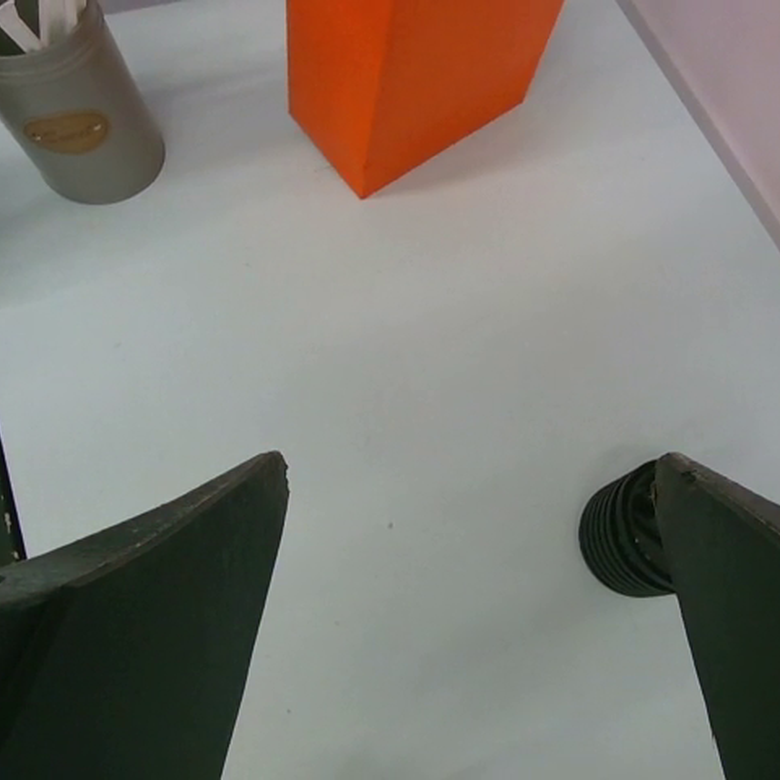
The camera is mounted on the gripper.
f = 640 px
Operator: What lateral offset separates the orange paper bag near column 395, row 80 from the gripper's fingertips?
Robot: Just about 2.2 inches to the left.
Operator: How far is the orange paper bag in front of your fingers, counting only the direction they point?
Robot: The orange paper bag is 15.0 inches ahead.
